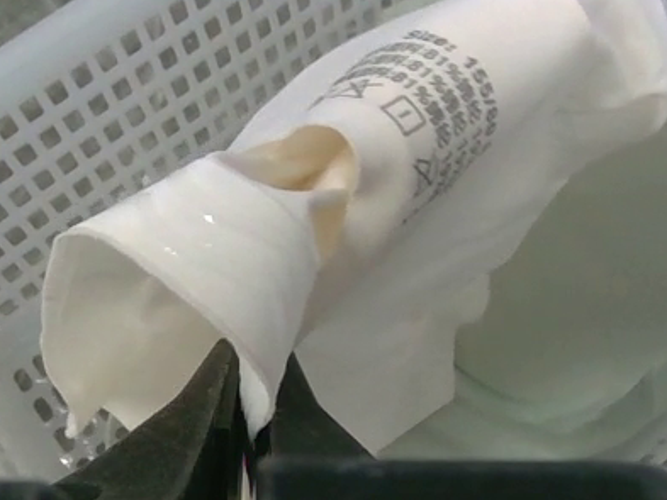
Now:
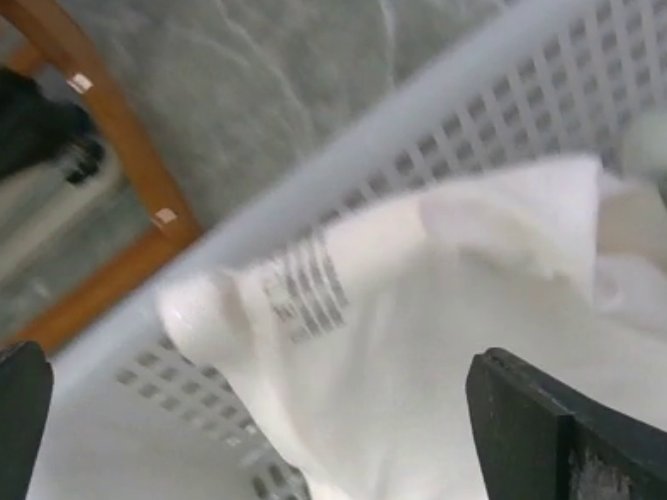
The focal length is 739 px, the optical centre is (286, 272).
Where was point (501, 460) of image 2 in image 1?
on the gripper
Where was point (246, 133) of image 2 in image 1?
[3, 38]
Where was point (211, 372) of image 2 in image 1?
out of view
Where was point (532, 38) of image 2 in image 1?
out of view
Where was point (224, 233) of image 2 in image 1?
out of view
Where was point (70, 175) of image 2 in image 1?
out of view
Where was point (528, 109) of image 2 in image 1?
out of view
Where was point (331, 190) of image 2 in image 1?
[108, 26]
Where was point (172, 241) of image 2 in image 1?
out of view
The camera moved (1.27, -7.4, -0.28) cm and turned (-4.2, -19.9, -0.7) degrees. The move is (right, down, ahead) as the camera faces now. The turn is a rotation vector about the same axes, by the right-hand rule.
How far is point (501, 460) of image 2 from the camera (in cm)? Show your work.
Same point in image 1: it moves with the camera, so can't triangulate
Depth by eye ≈ 12.4 cm
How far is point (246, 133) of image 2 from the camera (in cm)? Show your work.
Same point in image 1: (3, 38)
Lens distortion: small
Corrected for the turn = (3, 38) rotated by (4.2, 19.9, 0.7) degrees = (272, -7)
Shift in y = -7 - 133 = -140 px
Pixels from centre = -7 - 272 = -279 px
Depth = (focal length * move down - pixels from centre * move ahead) / shift = (739 * (-7.4) - (-279) * (-0.28)) / (-140) = (-5468.6 - 78.12) / (-140) = -5546.72 / (-140) = 39.6 cm
